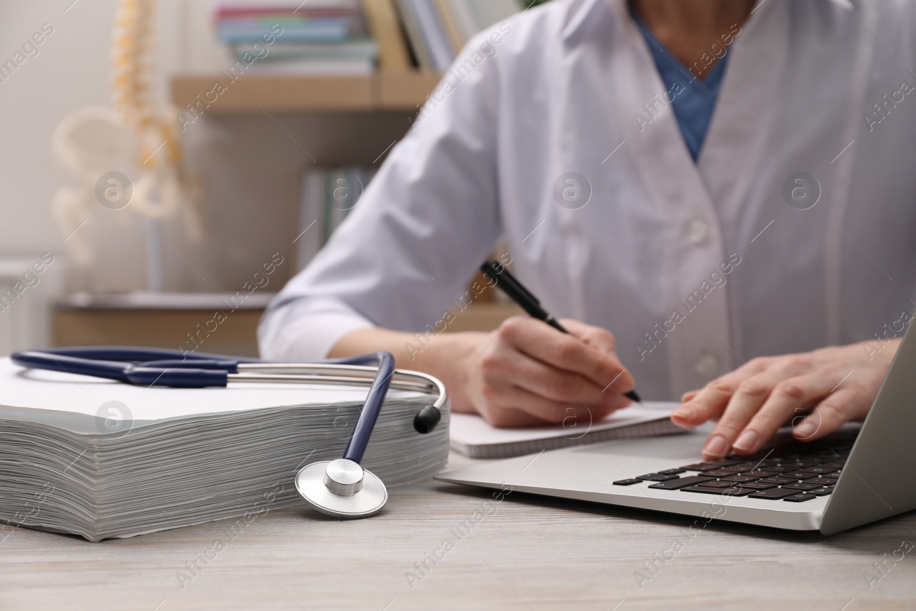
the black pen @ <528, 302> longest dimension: 14.8 cm.
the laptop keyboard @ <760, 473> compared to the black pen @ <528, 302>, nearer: The laptop keyboard.
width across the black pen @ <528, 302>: 1.2 cm.
